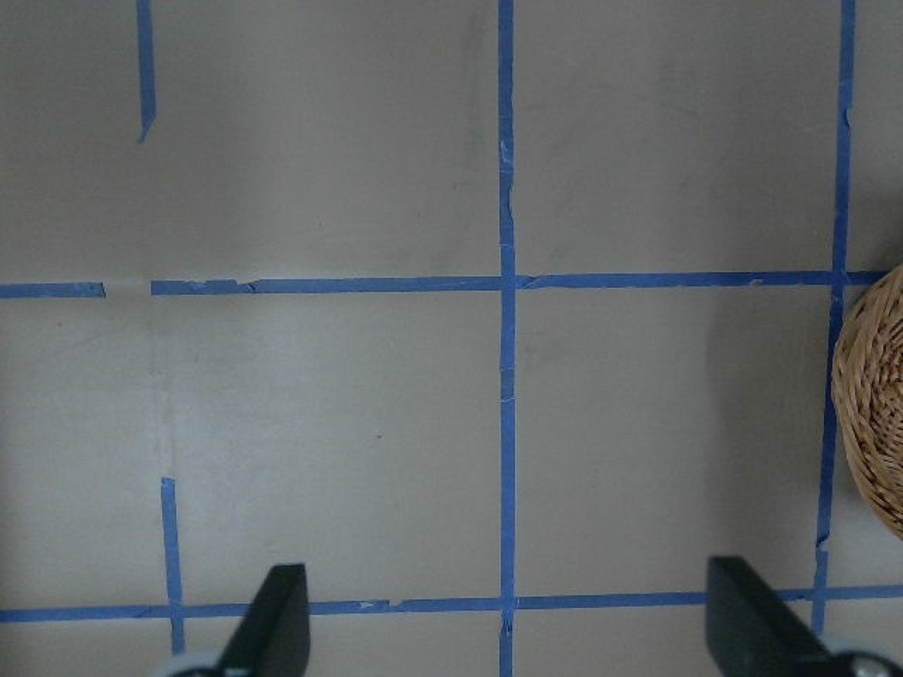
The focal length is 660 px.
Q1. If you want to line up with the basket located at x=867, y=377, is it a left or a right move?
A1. Right.

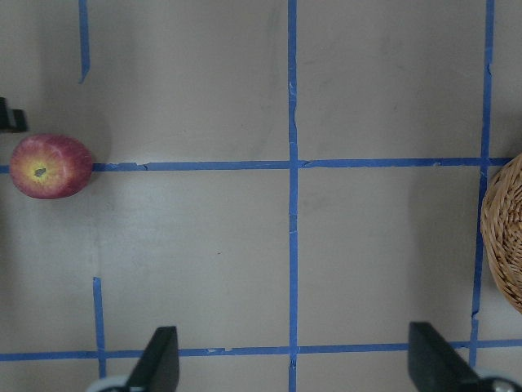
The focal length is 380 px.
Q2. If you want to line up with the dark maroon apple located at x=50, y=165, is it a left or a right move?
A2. Left.

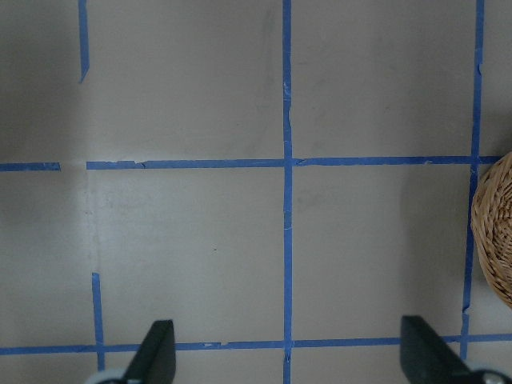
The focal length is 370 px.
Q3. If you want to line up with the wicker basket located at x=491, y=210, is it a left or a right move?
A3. Right.

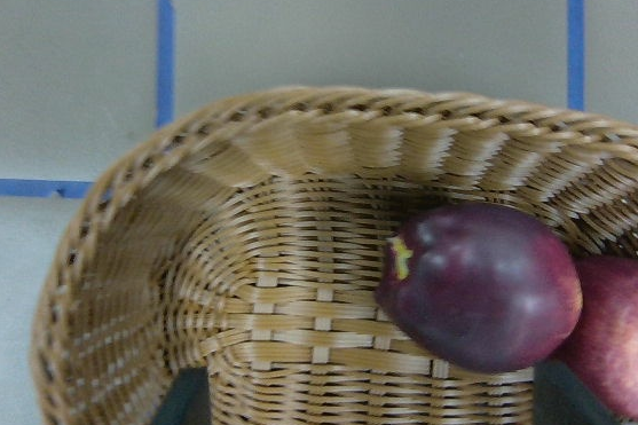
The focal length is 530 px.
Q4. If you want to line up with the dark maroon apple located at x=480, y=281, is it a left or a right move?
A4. Right.

